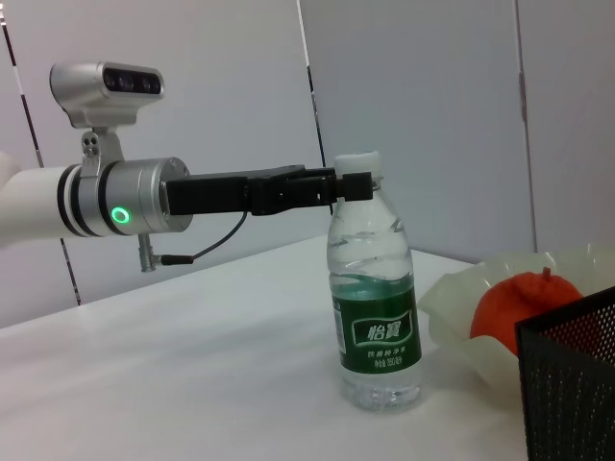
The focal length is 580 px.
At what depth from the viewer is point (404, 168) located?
76.2cm

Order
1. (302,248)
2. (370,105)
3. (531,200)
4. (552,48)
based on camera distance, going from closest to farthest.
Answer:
(552,48) → (531,200) → (370,105) → (302,248)

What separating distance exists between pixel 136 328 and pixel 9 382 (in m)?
0.135

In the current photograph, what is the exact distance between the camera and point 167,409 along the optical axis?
18.22 inches

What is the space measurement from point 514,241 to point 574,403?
1.348 ft

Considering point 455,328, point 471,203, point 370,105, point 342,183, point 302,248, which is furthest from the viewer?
point 302,248

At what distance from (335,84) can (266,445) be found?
0.583m

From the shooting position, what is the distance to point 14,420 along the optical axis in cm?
48.9

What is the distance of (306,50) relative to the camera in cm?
88.8

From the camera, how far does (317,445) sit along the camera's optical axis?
0.383m

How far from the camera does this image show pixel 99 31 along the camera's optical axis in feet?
2.523

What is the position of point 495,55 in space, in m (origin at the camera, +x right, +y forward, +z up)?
(0.182, 0.588, 0.177)

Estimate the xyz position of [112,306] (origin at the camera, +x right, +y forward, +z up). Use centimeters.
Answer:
(-25.7, 74.8, -9.6)

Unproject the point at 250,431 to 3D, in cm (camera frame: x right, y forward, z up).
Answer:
(-4.5, 41.2, -14.1)

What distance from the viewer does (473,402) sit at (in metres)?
0.402

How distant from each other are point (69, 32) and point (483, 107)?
1.728 ft

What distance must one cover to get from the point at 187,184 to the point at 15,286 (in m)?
0.500

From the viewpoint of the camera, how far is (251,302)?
2.241 ft

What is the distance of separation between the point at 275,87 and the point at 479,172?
36.8cm

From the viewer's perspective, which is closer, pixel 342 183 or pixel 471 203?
pixel 342 183

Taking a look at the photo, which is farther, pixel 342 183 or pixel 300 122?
pixel 300 122

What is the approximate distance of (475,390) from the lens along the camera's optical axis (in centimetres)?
41.7

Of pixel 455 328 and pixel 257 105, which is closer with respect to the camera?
pixel 455 328
